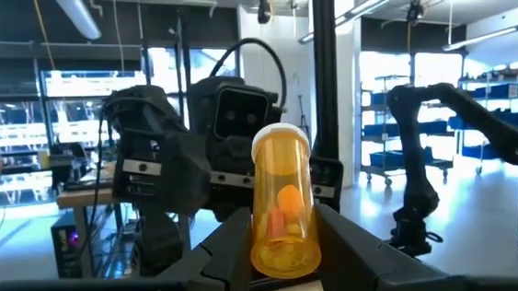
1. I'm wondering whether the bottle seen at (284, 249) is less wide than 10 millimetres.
No.
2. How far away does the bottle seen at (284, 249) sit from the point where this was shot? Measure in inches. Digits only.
3.7
